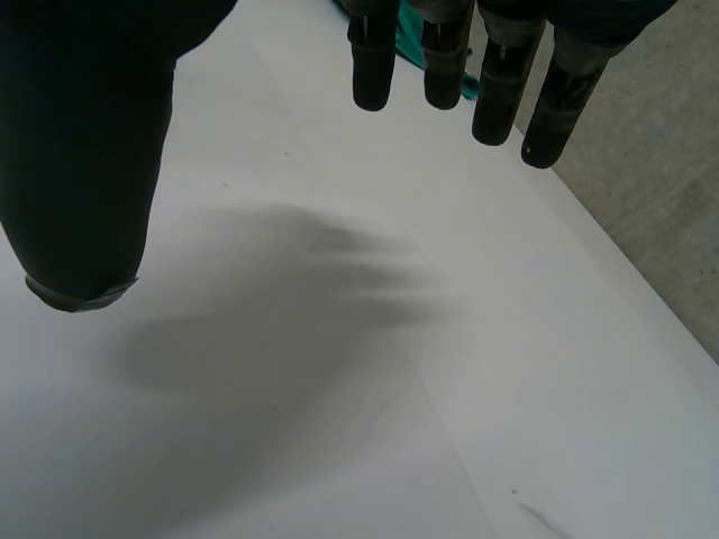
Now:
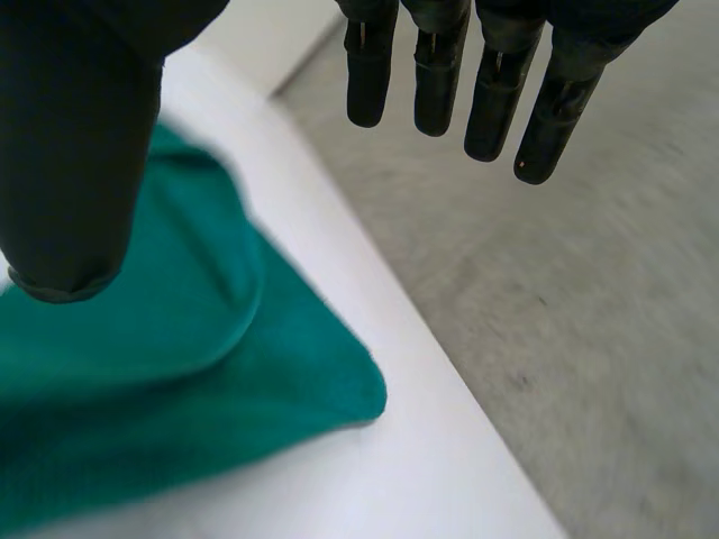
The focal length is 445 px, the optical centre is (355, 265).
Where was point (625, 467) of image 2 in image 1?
out of view
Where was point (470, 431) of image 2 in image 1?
[717, 391]
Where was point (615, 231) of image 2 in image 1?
out of view
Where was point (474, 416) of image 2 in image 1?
[713, 372]
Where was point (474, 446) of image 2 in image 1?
out of view
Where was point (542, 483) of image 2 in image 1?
out of view
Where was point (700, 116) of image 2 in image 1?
out of view
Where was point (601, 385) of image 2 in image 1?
out of view
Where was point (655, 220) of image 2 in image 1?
out of view
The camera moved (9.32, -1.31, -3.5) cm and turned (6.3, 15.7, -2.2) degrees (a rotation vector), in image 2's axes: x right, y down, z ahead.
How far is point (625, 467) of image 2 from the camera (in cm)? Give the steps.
Same point in image 1: out of view, so can't triangulate
Estimated depth ≈ 56.3 cm
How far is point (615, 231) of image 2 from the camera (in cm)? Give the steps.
Same point in image 1: out of view, so can't triangulate
Estimated depth ≈ 60.8 cm
